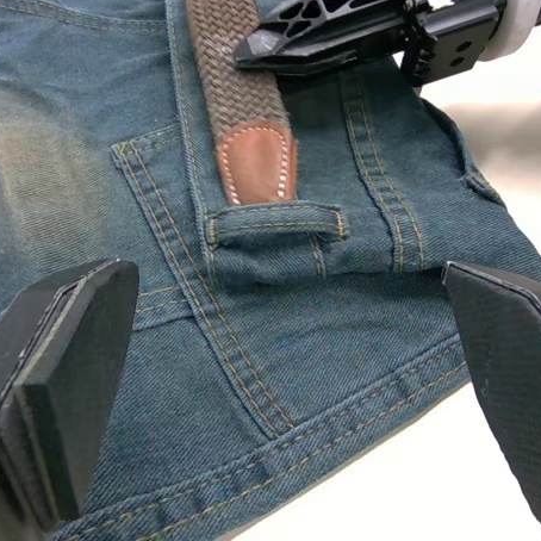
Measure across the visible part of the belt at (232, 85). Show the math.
Actual span ≈ 3.1 cm
Endpoints: (204, 91), (273, 77)
Apparent span = √((273 - 204)² + (91 - 77)²) = 70 px
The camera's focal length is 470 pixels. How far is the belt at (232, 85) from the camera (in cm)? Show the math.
Depth = focal length × actual span / apparent span = 470 × 3.1 / 70 = 20.8 cm
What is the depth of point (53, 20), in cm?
26.6
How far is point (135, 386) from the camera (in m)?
0.160
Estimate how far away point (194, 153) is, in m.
0.206
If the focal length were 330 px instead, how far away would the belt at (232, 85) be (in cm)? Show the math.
Depth = focal length × actual span / apparent span = 330 × 3.1 / 70 = 14.6 cm
